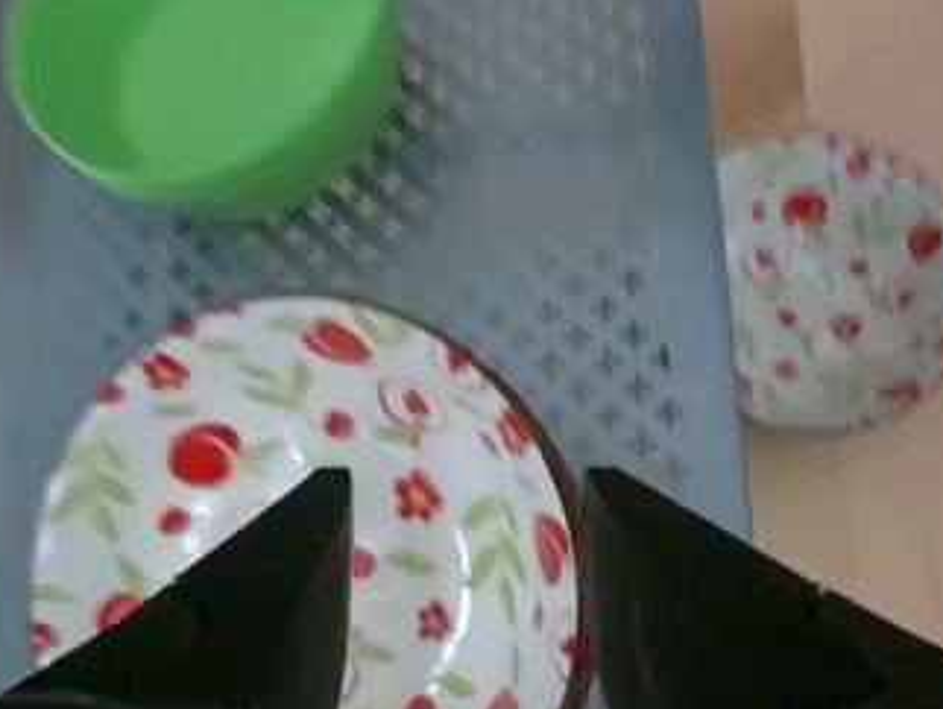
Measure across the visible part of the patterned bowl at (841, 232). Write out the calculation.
Real span ≈ 11.8 cm
Opposite edges: (839, 135), (866, 427)
Apparent span = √((866 − 839)² + (427 − 135)²) = 293 px
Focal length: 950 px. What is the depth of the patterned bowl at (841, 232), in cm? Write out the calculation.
Depth = focal length × real span / apparent span = 950 × 11.8 / 293 = 38.3 cm
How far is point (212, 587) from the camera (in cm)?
7.3
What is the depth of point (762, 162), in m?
0.391
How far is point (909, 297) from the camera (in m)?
0.379
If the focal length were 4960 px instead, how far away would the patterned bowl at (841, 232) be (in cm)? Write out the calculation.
Depth = focal length × real span / apparent span = 4960 × 11.8 / 293 = 199.8 cm
